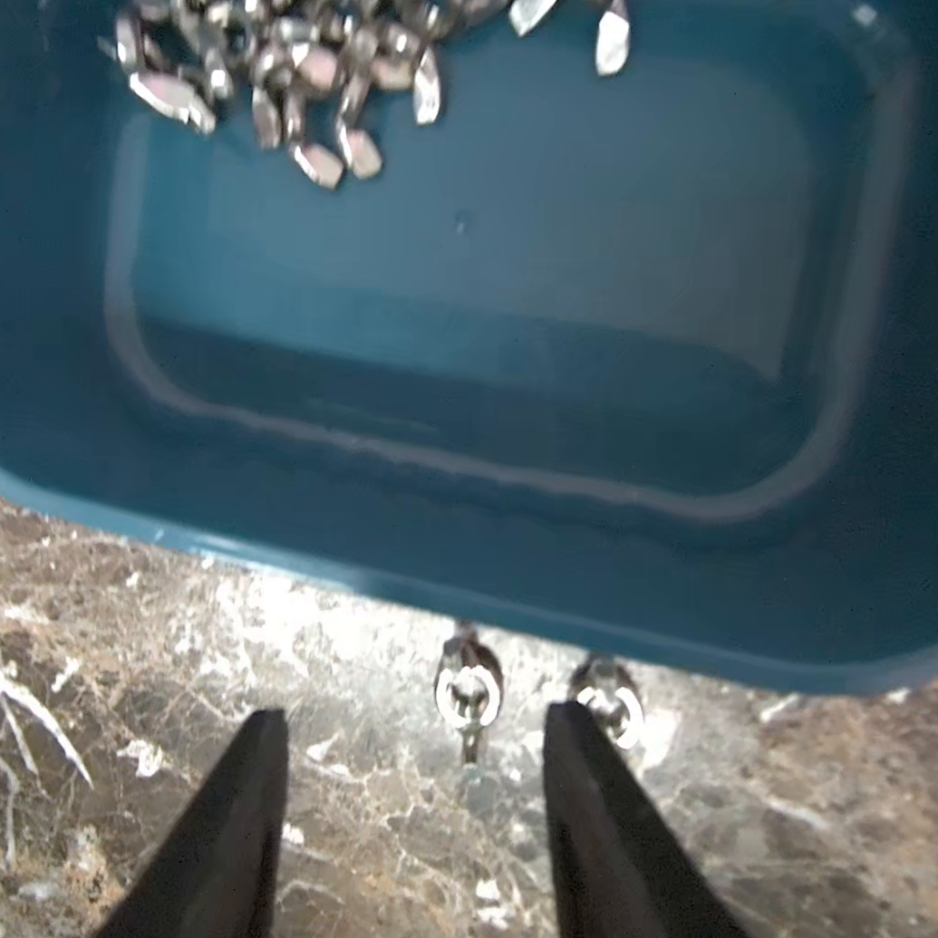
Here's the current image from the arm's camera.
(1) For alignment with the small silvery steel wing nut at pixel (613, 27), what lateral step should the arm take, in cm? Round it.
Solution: 5 cm to the right
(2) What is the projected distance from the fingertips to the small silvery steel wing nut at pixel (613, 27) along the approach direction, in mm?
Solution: about 126 mm
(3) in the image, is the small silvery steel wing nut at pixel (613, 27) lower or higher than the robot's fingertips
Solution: higher
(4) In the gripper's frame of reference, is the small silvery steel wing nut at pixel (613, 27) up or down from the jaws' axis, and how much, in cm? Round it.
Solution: 10 cm up
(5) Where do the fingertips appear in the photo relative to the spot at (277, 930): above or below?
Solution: above
